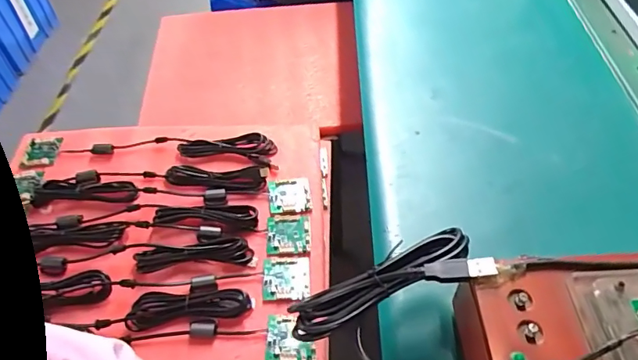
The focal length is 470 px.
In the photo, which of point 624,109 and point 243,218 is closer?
point 624,109

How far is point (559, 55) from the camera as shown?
0.616 m

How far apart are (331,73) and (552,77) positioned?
1.728ft

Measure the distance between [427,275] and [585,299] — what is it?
0.338 ft

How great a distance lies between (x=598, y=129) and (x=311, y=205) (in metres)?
0.370

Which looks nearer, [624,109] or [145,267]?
[624,109]

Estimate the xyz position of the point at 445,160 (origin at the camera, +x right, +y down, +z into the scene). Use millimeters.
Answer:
(138, -22, 510)

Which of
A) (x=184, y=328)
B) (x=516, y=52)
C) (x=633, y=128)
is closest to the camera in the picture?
(x=633, y=128)

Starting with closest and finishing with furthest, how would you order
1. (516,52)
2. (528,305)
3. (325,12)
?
(528,305)
(516,52)
(325,12)

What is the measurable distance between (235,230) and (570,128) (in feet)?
1.417

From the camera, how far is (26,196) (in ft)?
2.239

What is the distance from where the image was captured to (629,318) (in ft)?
0.925

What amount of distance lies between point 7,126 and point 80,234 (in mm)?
1452

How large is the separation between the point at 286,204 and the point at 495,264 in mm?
386

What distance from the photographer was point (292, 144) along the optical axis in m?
0.751

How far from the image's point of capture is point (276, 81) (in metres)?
1.011

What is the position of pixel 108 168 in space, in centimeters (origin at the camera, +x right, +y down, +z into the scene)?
(-32.4, -1.7, 72.0)

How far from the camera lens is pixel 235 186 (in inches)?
27.17

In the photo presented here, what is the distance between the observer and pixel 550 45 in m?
0.636

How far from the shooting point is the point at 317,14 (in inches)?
46.91

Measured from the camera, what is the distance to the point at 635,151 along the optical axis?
48.4 cm

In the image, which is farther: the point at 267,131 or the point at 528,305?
the point at 267,131

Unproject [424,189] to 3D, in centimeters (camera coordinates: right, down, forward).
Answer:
(10.9, 0.9, 48.5)
